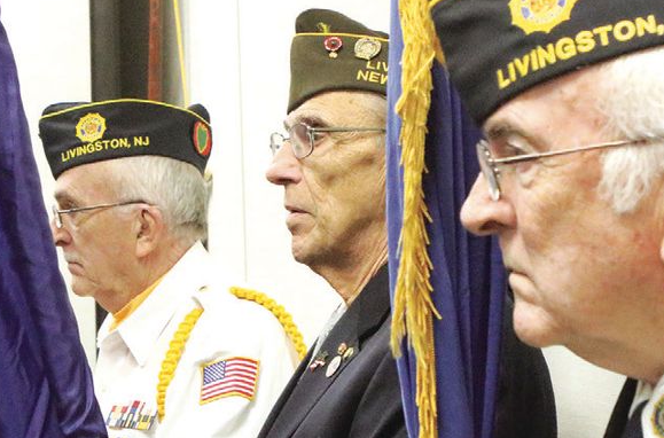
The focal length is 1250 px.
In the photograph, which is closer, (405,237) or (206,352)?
(405,237)

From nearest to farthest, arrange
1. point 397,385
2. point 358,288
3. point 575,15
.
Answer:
1. point 575,15
2. point 397,385
3. point 358,288

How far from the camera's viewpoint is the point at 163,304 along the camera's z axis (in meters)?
2.53

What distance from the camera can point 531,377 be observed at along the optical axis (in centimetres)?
156

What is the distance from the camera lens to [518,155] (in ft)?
3.53

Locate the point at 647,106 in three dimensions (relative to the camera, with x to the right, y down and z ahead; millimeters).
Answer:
(254, -91, 1006)

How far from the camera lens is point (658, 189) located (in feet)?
3.33

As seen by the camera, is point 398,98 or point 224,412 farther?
point 224,412

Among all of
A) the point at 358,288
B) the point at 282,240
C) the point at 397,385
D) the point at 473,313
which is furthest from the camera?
the point at 282,240

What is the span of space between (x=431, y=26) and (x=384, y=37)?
91cm

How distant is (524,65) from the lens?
1.05m

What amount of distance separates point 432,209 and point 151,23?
121 inches

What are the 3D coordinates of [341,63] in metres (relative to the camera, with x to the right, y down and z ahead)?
(0.01, -0.25, 2.04)

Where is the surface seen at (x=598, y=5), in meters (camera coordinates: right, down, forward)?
(0.22, -0.18, 1.03)

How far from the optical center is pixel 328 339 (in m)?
1.84

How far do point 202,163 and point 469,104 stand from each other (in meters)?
1.77

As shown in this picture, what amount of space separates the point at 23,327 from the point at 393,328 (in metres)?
0.62

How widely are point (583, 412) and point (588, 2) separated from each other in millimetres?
897

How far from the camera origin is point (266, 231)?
3.23m

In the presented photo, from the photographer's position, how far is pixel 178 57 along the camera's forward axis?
13.5ft

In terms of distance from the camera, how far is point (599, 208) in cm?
103

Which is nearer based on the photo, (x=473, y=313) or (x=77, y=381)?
(x=473, y=313)

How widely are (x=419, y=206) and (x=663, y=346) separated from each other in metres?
0.27
